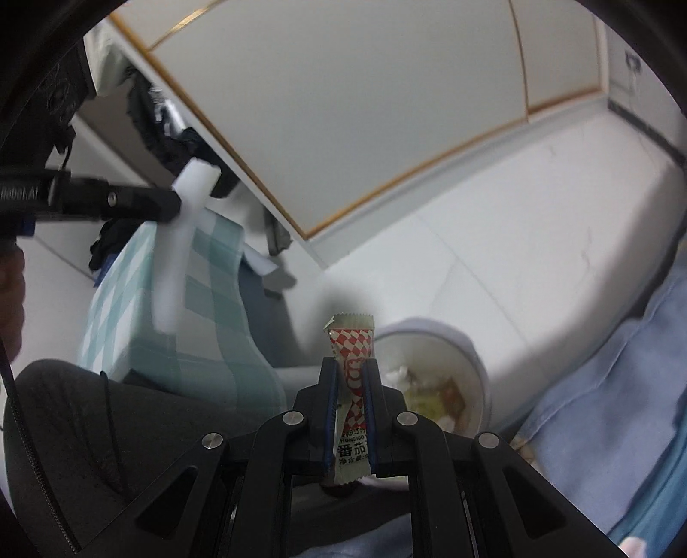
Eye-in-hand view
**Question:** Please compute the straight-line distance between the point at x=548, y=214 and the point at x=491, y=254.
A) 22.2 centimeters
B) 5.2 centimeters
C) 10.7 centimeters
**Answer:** A

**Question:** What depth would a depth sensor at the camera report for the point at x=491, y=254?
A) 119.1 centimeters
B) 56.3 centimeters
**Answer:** B

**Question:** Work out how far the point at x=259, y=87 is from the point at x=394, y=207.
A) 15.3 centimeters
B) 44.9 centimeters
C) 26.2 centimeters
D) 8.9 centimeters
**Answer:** B

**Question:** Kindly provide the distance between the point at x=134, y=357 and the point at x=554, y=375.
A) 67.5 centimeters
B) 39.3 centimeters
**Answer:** A

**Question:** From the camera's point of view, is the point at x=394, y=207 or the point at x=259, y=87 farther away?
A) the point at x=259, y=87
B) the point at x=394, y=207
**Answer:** B

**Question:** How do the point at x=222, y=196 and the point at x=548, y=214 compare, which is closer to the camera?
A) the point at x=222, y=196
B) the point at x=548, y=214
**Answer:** B

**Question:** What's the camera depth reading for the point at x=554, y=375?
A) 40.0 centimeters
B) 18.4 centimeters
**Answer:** A

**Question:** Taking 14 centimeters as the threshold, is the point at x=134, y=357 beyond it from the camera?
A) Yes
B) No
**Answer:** A

